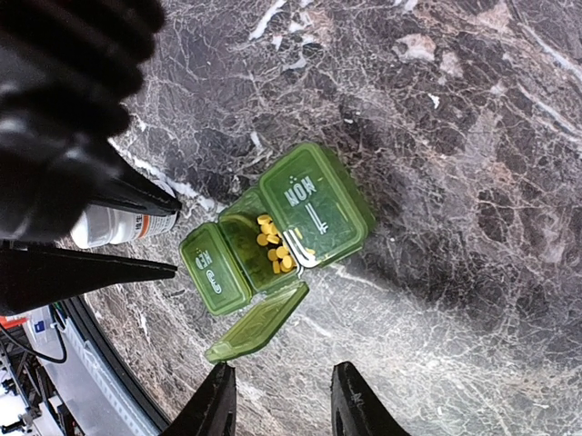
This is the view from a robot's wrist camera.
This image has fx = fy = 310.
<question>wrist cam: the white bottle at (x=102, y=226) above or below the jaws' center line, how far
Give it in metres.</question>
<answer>up by 0.025 metres</answer>
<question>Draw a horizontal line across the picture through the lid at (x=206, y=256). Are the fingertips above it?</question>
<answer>no</answer>
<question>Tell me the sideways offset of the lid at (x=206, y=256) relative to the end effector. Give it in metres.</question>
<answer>left by 0.034 metres</answer>
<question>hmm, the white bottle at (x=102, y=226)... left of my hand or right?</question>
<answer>left</answer>
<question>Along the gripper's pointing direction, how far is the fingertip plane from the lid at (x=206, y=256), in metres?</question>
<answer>0.054 metres</answer>
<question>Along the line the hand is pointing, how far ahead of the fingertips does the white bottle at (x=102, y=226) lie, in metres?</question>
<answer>0.058 metres</answer>
